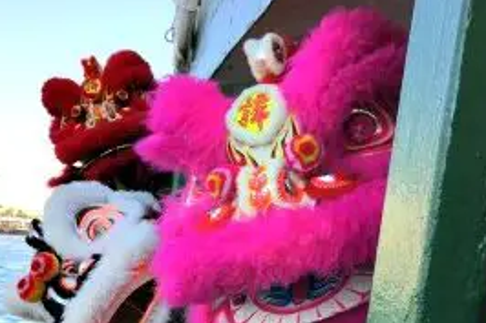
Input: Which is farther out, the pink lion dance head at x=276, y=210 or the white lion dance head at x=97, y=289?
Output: white lion dance head
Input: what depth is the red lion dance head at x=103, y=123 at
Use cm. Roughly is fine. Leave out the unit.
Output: 305
